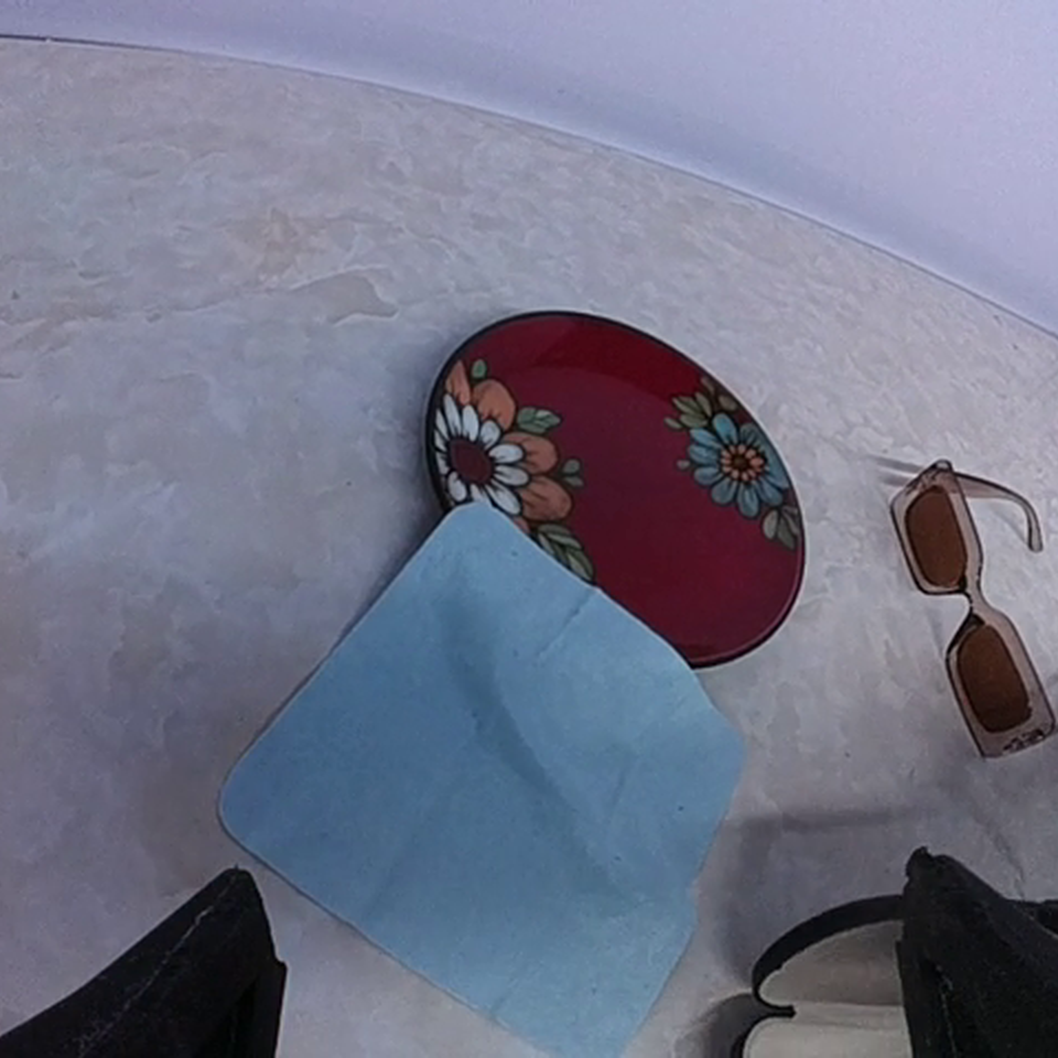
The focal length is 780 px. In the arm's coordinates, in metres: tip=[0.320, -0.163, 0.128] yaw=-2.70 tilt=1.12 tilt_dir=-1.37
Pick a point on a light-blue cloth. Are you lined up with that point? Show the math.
Light-blue cloth: pixel (494, 783)
Where the gripper would land if lowered straight down: (392, 956)
Gap right in the picture ≈ 0.028 m
Gap up in the picture ≈ 0.054 m
Picture right, in the arm's axes = (cos(yaw), sin(yaw)) = (cos(-2.70), sin(-2.70)) = (-0.904, -0.427)
Picture up, in the arm's axes = (-sin(yaw), cos(yaw)) = (0.427, -0.904)
Move = gap right × picture right + gap up × picture up = 0.028 × (-0.904, -0.427) + 0.054 × (0.427, -0.904) = (-0.002, -0.061) m
Goal = tip + move = (0.320, -0.163) + (-0.002, -0.061) = (0.318, -0.224) m
Length of the move = √((-0.002)² + (-0.061)²) = 0.061 m
Lined up (within 0.02 m)? 0.061 ≥ 0.02, so no
